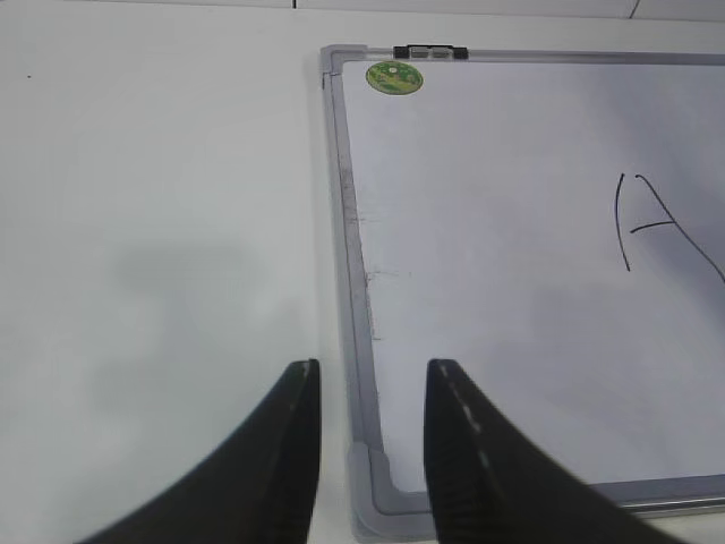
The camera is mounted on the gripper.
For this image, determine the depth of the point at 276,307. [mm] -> 372 millimetres
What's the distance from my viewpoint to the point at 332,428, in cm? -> 32.3 centimetres
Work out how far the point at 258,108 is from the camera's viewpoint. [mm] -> 506 millimetres
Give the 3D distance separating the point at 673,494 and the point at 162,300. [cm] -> 32.6 centimetres
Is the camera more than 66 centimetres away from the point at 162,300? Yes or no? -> No
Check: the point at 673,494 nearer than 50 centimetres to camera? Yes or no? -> Yes
